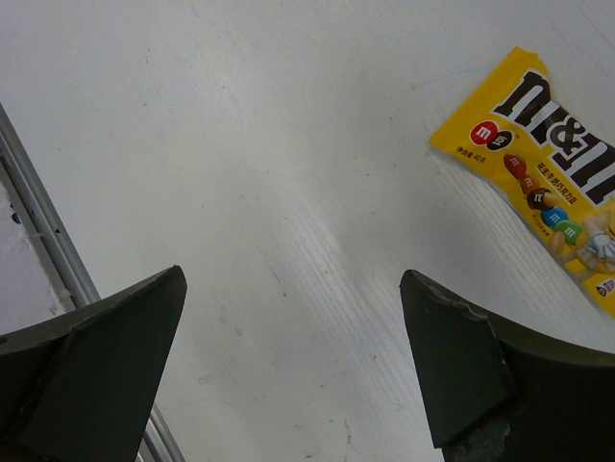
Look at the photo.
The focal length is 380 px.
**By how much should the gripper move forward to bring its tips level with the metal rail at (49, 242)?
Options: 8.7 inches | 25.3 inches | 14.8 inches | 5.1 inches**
5.1 inches

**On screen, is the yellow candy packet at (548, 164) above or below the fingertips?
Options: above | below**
above

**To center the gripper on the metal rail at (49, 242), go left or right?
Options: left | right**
left

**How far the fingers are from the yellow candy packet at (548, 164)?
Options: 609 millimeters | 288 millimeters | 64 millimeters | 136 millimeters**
136 millimeters

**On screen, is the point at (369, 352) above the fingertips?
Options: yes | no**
no

